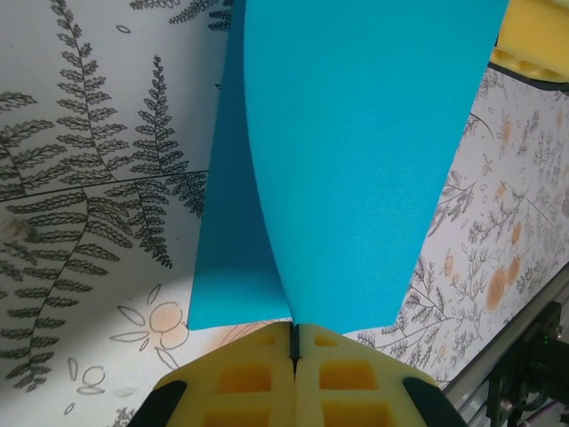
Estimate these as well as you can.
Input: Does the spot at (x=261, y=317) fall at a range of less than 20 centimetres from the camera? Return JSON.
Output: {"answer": true}
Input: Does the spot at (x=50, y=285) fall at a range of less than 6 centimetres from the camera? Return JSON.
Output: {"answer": false}
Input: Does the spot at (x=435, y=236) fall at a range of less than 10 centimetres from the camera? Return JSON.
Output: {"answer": false}
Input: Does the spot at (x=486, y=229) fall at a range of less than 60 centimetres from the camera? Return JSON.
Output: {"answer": true}
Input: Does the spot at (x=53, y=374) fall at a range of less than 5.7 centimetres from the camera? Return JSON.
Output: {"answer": false}
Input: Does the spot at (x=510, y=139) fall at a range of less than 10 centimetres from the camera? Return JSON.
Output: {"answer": false}
